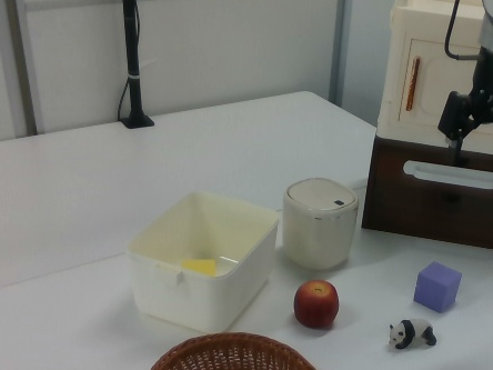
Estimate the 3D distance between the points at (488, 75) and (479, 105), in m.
0.04
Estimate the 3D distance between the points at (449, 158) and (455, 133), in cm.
4.2
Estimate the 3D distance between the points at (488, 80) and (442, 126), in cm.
8.9
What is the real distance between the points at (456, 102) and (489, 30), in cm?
10.2
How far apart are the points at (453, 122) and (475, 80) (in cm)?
6.5
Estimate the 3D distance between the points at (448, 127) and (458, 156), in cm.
4.8
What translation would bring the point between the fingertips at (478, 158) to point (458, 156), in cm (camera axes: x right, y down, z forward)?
-3.7, 0.2, -3.3
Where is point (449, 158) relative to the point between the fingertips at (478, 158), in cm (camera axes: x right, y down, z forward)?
-4.9, 0.4, -2.6
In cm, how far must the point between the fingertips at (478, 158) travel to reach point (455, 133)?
7.5
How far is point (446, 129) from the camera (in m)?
0.97
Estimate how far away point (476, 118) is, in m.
0.96
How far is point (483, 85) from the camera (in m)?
0.93
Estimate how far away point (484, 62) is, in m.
0.93
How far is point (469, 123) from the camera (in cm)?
96.6
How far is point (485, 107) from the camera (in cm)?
95.9
